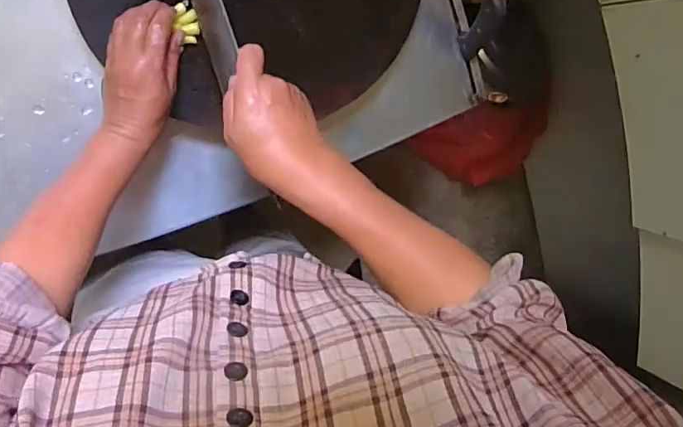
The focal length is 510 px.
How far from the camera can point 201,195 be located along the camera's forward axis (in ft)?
1.95

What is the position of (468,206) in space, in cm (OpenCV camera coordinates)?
(46.5, -0.9, 183.5)

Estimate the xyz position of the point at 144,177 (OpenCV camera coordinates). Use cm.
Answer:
(-23.4, -3.8, 58.0)

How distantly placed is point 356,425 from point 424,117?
1.739 ft

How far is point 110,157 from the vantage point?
0.43 metres

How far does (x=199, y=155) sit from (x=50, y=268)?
0.834 feet

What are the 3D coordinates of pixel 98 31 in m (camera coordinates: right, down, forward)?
(-0.244, -0.179, 0.450)

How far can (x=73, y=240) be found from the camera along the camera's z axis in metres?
0.38

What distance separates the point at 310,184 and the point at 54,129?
1.015 feet

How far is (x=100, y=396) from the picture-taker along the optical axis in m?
0.22

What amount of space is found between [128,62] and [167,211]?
0.22m

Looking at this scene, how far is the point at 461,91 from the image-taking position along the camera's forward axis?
0.71m

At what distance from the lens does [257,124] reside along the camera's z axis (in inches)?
15.81

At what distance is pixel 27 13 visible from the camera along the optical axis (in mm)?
453

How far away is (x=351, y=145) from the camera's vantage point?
2.221 feet

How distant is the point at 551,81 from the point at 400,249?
3.628 feet

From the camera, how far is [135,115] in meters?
0.44
